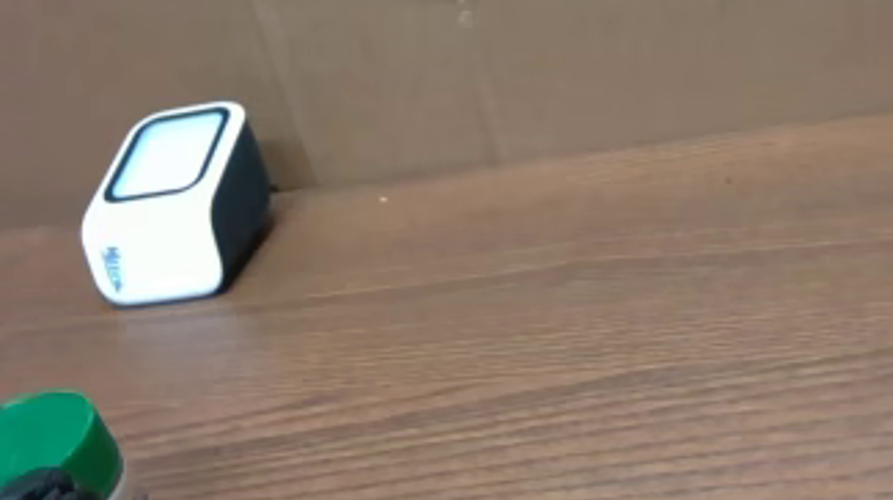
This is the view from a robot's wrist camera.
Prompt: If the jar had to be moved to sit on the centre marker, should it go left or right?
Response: right

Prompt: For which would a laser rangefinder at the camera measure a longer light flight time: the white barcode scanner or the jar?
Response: the white barcode scanner

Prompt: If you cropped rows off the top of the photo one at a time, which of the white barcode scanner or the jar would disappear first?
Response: the white barcode scanner

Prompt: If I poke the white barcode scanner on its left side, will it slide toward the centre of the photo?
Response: yes

